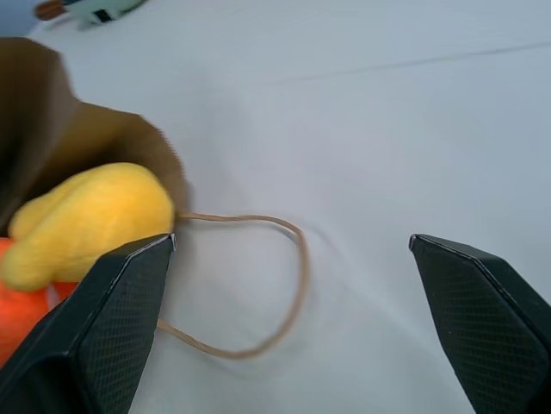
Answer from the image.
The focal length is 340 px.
How far is the spot at [275, 329] from me, looking through this camera (metres)? 0.164
Find an orange plush toy and give the pixel. (Use "absent" if it's out of view.) [25, 303]
Measured from the camera, is the spot at [296, 301] farther than the spot at [473, 353]? Yes.
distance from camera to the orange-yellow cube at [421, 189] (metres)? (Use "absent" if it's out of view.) absent
